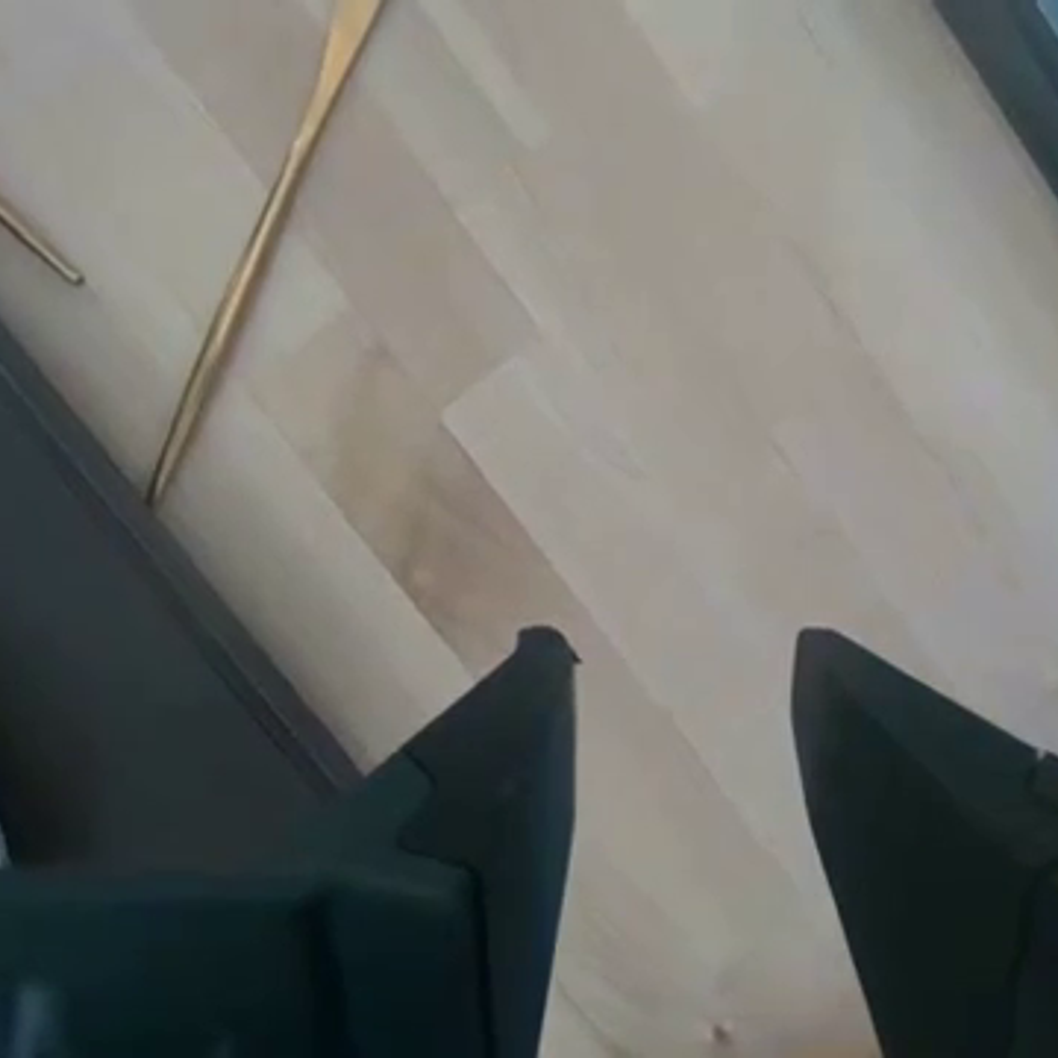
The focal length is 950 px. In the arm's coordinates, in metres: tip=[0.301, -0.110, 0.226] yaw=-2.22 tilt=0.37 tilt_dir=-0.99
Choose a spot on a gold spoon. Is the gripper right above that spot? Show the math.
Gold spoon: at (189, 412)
Going straight down, the gripper lands at: (524, 576)
Gap right in the picture ~ -0.115 m
Gap up in the picture ~ 0.056 m
Picture right, in the arm's axes = (cos(yaw), sin(yaw)) = (cos(-2.22), sin(-2.22)) = (-0.605, -0.797)
Picture up, in the arm's axes = (-sin(yaw), cos(yaw)) = (0.797, -0.605)
Move = gap right * picture right + gap up * picture up = -0.115 * (-0.605, -0.797) + 0.056 * (0.797, -0.605) = (0.114, 0.058) m
Target = tip + move = (0.301, -0.110) + (0.114, 0.058) = (0.415, -0.052) m
Length of the move = sqrt(0.114**2 + 0.058**2) = 0.128 m
Lined up (within 0.02 m)? 0.128 >= 0.02, so no
